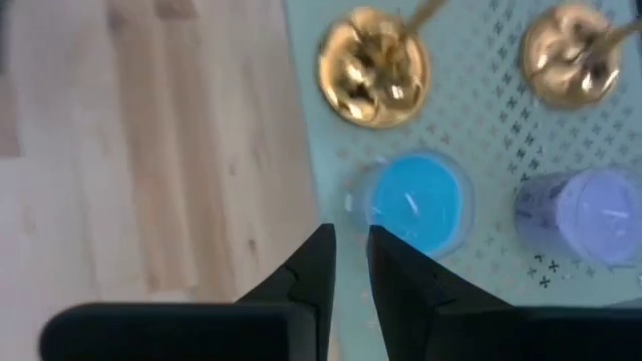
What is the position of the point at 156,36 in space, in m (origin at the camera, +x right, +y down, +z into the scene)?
(-0.160, -0.142, 0.313)

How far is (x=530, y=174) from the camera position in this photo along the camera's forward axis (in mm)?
186

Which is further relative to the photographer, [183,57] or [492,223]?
[183,57]

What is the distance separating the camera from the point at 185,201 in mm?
310

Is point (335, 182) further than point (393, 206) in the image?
Yes

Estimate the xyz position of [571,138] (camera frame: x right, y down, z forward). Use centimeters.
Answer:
(14.5, -2.6, 19.0)

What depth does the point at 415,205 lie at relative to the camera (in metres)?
0.148

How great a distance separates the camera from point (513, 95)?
18.7cm

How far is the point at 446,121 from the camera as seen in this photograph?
0.590 ft

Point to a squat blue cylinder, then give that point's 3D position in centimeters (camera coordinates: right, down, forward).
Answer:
(416,205), at (4.2, 1.0, 14.8)

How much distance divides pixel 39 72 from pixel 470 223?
1.249 ft

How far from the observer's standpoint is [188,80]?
315mm

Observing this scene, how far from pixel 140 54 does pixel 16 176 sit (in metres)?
0.156

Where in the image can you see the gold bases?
[373, 65]

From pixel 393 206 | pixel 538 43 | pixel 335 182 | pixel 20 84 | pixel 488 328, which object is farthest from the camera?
pixel 20 84

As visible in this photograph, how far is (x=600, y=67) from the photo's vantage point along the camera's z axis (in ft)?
0.628

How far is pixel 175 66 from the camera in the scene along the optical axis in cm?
31.4

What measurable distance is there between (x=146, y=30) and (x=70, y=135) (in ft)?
0.399

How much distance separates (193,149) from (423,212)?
24.2 centimetres
